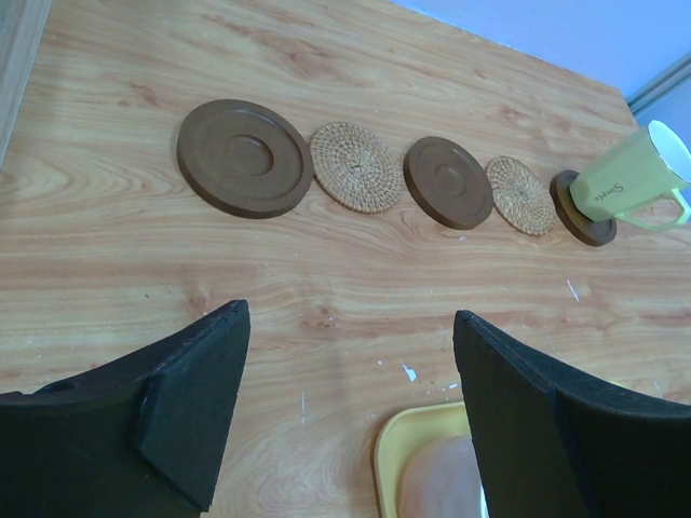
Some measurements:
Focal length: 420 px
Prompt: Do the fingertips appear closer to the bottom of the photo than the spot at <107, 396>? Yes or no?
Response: No.

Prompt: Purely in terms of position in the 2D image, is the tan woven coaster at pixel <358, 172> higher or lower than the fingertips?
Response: Higher.

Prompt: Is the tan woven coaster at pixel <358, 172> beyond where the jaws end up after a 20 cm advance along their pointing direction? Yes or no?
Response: Yes.

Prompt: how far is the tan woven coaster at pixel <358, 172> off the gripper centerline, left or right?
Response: 0.2 cm to the right.

